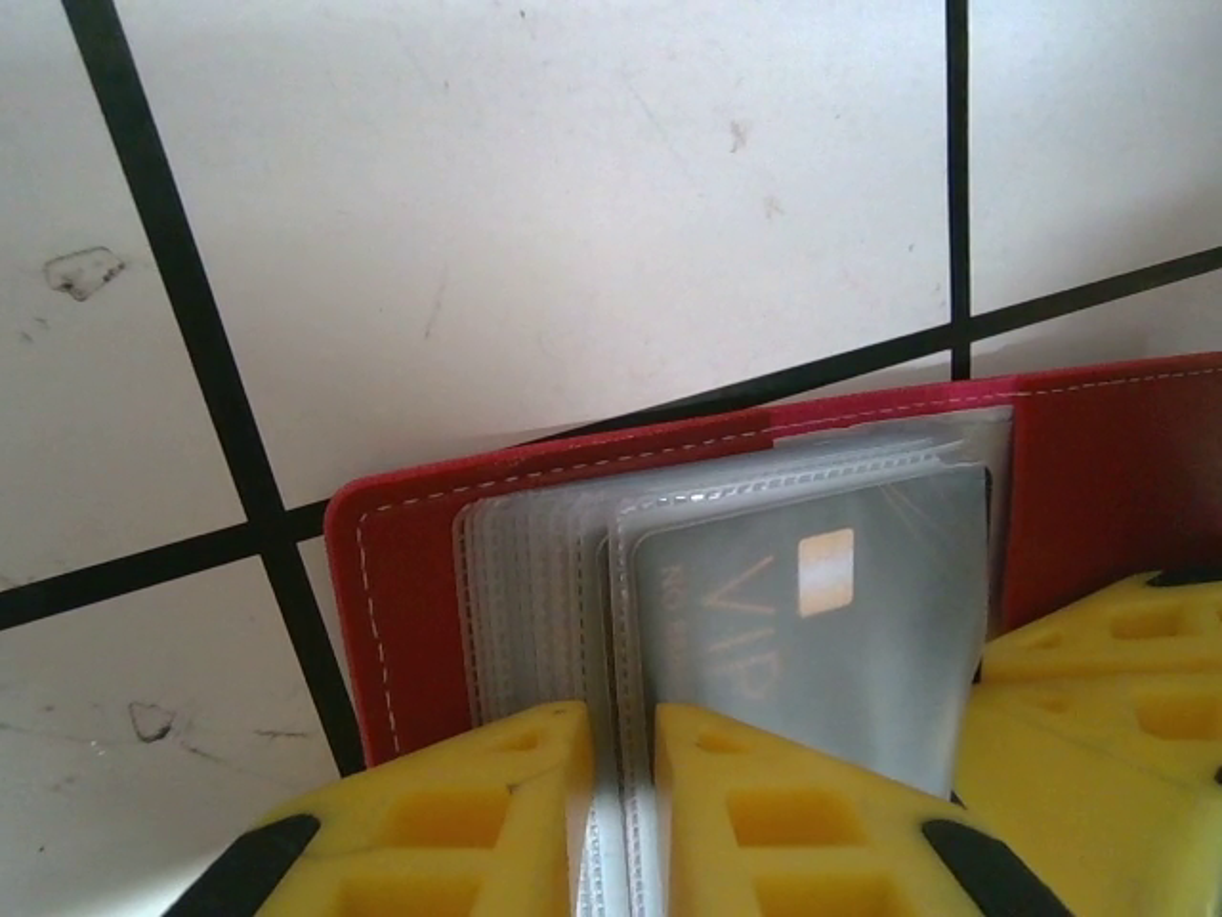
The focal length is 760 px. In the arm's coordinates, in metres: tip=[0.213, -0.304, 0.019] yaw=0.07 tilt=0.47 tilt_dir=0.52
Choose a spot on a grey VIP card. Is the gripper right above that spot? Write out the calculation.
Grey VIP card: at (816, 619)
Going straight down, the gripper lands at: (618, 738)
Error right in the picture ≈ 0.028 m
Error up in the picture ≈ 0.011 m
Picture right, in the arm's axes = (cos(yaw), sin(yaw)) = (cos(0.07), sin(0.07)) = (0.998, 0.070)
Picture up, in the arm's axes = (-sin(yaw), cos(yaw)) = (-0.070, 0.998)
Move = error right * picture right + error up * picture up = 0.028 * (0.998, 0.070) + 0.011 * (-0.070, 0.998) = (0.027, 0.013) m
Target = tip + move = (0.213, -0.304) + (0.027, 0.013) = (0.240, -0.291) m
Length of the move = sqrt(0.027^2 + 0.013^2) = 0.030 m
Lined up (within 0.02 m)? 0.030 >= 0.02, so no
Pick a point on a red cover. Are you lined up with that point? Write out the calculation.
Red cover: at (1117, 444)
Going straight down, the gripper lands at: (618, 738)
Error right in the picture ≈ 0.092 m
Error up in the picture ≈ 0.028 m
Picture right, in the arm's axes = (cos(yaw), sin(yaw)) = (cos(0.07), sin(0.07)) = (0.998, 0.070)
Picture up, in the arm's axes = (-sin(yaw), cos(yaw)) = (-0.070, 0.998)
Move = error right * picture right + error up * picture up = 0.092 * (0.998, 0.070) + 0.028 * (-0.070, 0.998) = (0.090, 0.034) m
Target = tip + move = (0.213, -0.304) + (0.090, 0.034) = (0.303, -0.270) m
Length of the move = sqrt(0.090^2 + 0.034^2) = 0.096 m
Lined up (within 0.02 m)? 0.096 >= 0.02, so no
